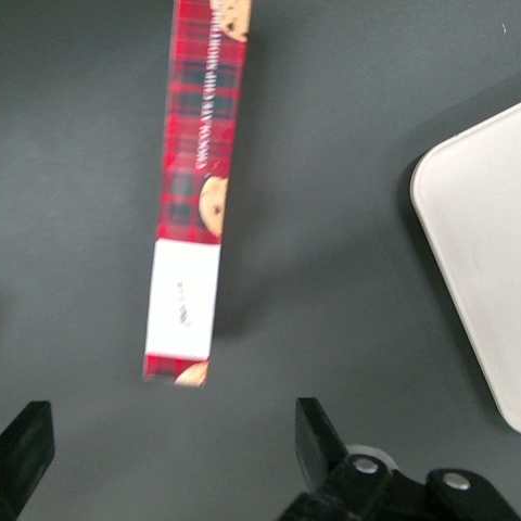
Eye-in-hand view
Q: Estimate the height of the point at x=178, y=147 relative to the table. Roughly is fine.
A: It's 9 centimeters up.
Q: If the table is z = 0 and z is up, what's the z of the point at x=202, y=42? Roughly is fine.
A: Its height is 8 centimeters.
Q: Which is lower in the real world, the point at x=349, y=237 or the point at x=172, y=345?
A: The point at x=349, y=237 is lower.
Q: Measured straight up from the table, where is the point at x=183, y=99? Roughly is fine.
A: It's 9 centimeters up.
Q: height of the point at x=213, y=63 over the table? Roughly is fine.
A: It's 8 centimeters up.
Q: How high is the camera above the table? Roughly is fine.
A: It's 33 centimeters up.
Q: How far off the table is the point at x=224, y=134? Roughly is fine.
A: It's 8 centimeters up.
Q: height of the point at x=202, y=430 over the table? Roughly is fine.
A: It's 0 centimeters up.
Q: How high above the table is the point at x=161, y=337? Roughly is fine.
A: It's 8 centimeters up.
